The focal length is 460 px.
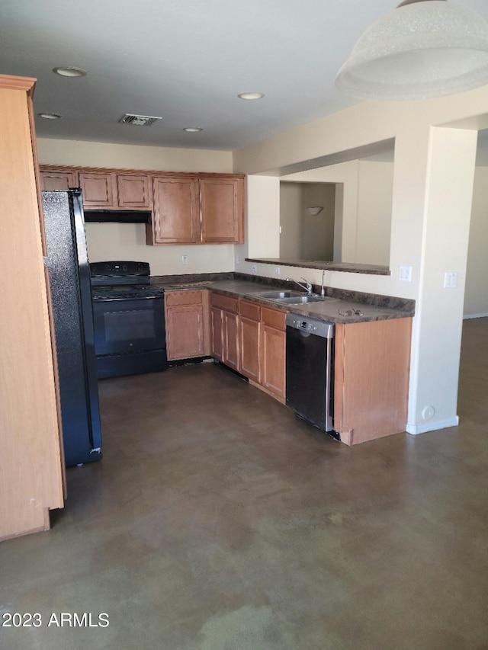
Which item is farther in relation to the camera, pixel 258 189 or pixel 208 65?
pixel 258 189

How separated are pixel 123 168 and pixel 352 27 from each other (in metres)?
3.39

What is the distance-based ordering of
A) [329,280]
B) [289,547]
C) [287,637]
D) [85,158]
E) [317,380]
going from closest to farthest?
[287,637], [289,547], [317,380], [329,280], [85,158]

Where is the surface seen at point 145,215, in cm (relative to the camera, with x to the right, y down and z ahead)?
(-108, -120, 507)

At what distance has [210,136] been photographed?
4.66 metres

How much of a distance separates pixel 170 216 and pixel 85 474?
3056 millimetres

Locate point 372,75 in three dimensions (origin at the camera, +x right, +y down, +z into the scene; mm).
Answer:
(391, -761, 1410)

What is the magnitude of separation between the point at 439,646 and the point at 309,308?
7.40 ft

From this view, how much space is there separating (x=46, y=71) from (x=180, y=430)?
2522 mm

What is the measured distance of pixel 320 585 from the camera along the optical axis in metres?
1.90

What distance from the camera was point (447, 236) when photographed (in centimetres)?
313

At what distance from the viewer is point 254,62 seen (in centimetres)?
267

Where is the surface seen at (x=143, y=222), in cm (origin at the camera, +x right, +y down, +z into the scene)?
(-112, -115, 520)

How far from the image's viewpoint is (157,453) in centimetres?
311

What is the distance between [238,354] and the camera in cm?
461

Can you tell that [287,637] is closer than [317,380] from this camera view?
Yes

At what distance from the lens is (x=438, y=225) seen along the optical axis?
3.08 metres

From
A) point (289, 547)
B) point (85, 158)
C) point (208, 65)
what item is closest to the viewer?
point (289, 547)

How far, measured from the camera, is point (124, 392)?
4.32m

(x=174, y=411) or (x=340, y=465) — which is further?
(x=174, y=411)

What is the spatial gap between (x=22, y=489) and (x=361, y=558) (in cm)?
162

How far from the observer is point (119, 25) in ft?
7.25

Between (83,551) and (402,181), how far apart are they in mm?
2937
